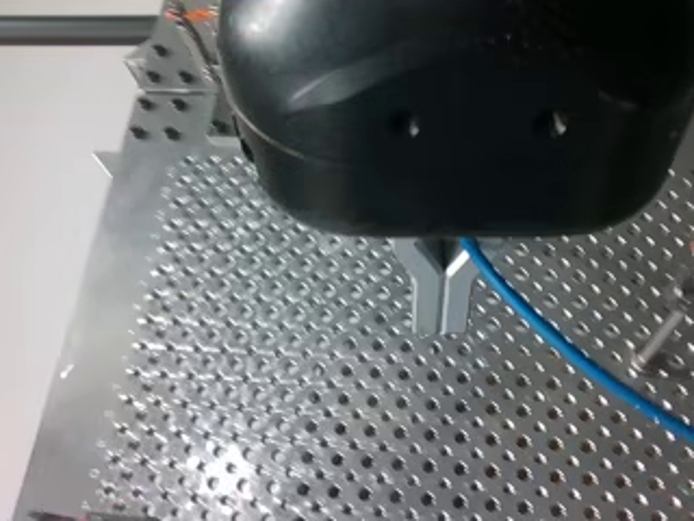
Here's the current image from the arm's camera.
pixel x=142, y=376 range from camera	0.476 m
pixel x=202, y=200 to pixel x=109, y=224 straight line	0.076 m
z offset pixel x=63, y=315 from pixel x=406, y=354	0.070 m
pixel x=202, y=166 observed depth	0.554 m
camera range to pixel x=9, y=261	0.550 m
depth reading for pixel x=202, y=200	0.540 m
